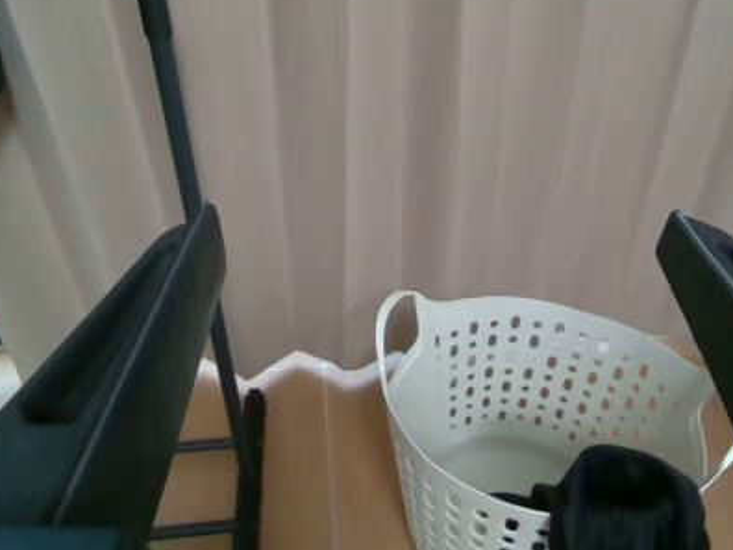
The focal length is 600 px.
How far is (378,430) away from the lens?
1.09 metres

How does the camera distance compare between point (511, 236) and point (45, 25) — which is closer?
point (45, 25)

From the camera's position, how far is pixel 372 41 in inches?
32.13

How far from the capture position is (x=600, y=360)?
870mm

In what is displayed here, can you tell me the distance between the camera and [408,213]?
1004 millimetres

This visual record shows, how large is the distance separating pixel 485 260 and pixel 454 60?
0.37m

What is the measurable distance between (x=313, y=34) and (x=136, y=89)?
0.869 feet

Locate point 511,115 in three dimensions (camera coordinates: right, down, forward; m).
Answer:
(0.225, -0.246, 0.908)

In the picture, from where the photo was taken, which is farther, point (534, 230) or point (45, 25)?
point (534, 230)

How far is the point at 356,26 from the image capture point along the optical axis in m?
0.80

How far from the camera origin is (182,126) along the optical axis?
62.1 centimetres

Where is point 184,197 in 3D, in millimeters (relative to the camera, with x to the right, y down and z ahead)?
(-197, -84, 657)

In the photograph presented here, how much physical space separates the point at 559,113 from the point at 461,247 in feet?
0.90

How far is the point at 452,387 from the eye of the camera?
94.1cm

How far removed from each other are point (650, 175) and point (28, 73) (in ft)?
3.16

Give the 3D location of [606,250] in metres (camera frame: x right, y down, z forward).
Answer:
(0.450, -0.045, 1.096)

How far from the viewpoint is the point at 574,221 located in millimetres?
1046

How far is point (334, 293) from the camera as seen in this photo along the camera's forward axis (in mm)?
1068

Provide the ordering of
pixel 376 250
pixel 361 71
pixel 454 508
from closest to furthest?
1. pixel 454 508
2. pixel 361 71
3. pixel 376 250

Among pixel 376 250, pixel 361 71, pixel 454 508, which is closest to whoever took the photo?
pixel 454 508

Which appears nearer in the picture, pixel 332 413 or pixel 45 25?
pixel 45 25

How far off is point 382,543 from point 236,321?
0.45m

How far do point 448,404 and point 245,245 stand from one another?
0.42m
